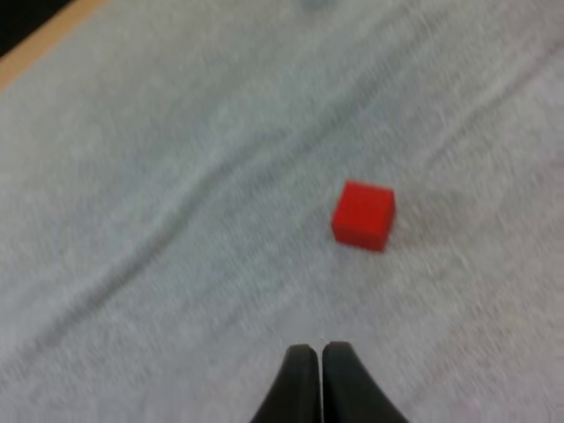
Query: What's the red cube's width?
A) 2 inches
B) 1 inch
Result: A
